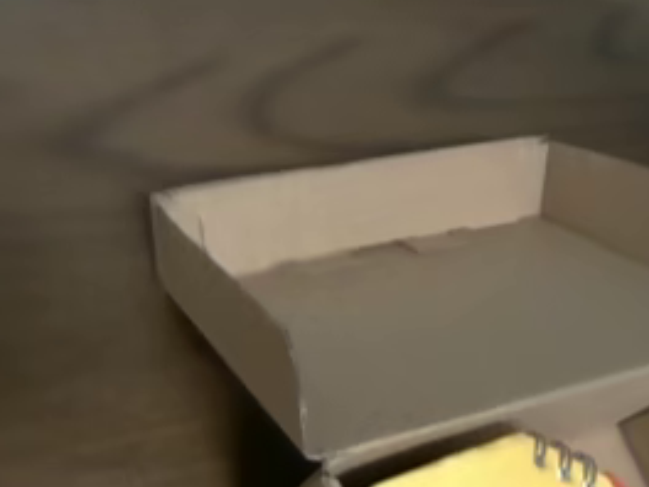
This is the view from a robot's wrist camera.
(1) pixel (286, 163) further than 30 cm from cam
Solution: yes
